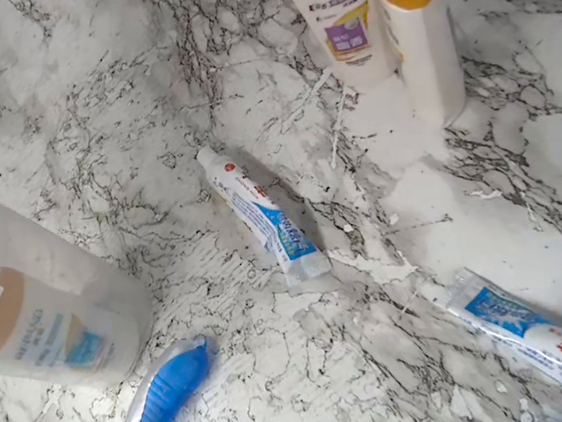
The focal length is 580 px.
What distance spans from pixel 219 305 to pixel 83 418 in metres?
0.108

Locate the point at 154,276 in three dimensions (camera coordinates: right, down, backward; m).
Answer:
(-0.081, 0.038, -0.354)

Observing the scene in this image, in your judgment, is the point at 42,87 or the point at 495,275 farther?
the point at 42,87

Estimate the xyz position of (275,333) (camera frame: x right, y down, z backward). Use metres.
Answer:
(-0.005, 0.061, -0.315)

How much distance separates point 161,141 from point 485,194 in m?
0.203

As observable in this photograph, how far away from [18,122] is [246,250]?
24.0 centimetres

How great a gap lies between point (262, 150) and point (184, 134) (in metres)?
0.061

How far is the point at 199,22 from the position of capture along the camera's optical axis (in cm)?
40.9

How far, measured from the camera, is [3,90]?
46.9cm

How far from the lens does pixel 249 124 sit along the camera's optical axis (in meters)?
0.365

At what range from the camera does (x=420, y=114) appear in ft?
1.037

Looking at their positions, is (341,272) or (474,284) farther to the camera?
(341,272)

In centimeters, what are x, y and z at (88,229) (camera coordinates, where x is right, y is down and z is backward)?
(-13.5, 1.2, -38.5)

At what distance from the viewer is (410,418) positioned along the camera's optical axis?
0.917ft

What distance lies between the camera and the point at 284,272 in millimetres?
303

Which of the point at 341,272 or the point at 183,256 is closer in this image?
the point at 341,272

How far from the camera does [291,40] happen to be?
37.4 centimetres

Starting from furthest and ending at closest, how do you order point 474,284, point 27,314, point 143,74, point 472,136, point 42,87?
point 42,87, point 143,74, point 472,136, point 474,284, point 27,314

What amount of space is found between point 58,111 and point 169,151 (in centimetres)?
11.8

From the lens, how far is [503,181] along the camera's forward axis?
0.990 ft

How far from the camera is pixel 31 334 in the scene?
25.6 centimetres

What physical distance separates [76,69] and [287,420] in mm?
300

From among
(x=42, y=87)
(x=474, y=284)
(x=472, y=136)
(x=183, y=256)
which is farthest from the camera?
(x=42, y=87)
